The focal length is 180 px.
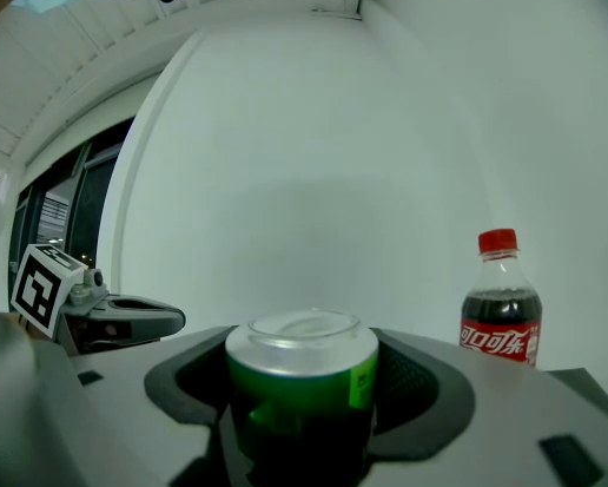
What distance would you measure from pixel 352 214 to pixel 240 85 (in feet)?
1.91

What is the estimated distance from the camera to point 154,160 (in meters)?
0.42

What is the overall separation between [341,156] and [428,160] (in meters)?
0.26

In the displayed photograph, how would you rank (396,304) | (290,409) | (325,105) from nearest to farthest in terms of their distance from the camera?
1. (290,409)
2. (396,304)
3. (325,105)

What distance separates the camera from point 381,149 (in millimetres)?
434

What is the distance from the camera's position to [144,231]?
0.39m

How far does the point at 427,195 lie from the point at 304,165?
33.3 centimetres

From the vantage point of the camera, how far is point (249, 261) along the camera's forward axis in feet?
1.26

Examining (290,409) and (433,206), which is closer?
(290,409)

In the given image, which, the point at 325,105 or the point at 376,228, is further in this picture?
the point at 325,105

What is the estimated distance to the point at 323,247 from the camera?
0.39 metres

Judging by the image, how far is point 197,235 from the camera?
0.39 metres

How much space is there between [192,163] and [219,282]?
334 millimetres

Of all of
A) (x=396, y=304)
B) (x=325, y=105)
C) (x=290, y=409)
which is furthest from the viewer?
(x=325, y=105)

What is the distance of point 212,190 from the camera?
40.8cm

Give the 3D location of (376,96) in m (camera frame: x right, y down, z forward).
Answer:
(0.242, -0.495, 0.471)

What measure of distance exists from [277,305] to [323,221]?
0.21 m

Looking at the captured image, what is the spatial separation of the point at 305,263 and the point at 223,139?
1.343ft

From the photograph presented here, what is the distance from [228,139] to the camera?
43.3 cm

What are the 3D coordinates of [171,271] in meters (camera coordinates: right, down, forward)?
(-0.324, 0.069, 0.373)

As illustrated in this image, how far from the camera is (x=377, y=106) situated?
462 mm

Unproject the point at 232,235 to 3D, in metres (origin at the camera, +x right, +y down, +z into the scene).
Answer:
(-0.164, -0.019, 0.391)

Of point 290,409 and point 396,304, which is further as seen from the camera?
point 396,304
